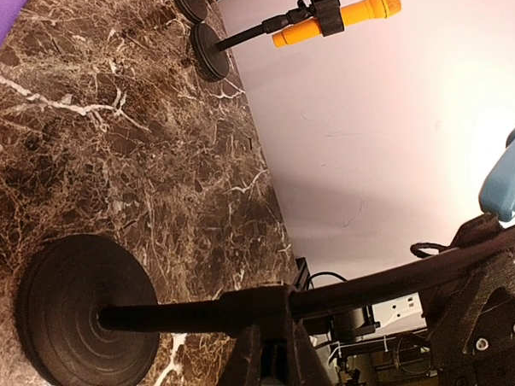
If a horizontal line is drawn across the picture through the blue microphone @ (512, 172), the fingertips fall below it.
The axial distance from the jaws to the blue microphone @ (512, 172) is 2.1 cm.
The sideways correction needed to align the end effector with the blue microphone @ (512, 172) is 9.7 cm right.
